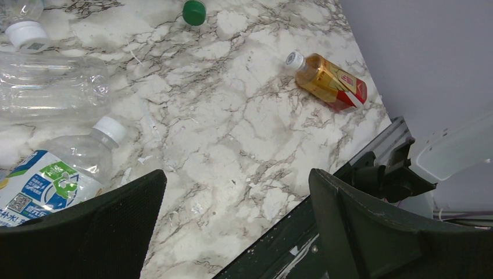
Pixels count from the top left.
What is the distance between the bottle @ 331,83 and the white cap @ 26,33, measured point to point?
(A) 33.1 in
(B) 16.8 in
B
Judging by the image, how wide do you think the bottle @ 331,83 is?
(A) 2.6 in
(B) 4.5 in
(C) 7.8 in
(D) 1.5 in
A
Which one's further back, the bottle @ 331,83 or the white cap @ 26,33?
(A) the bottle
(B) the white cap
A
